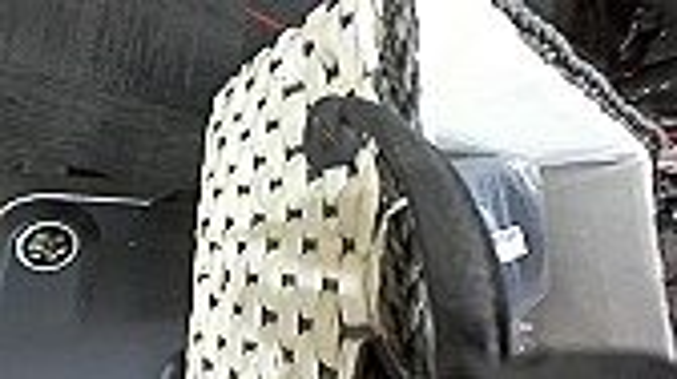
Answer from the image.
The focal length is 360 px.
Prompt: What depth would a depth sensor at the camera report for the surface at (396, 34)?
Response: About 15.2 centimetres.

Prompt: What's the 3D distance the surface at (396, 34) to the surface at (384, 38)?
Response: About 0.6 centimetres.

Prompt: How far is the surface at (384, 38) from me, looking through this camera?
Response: About 15.1 centimetres.

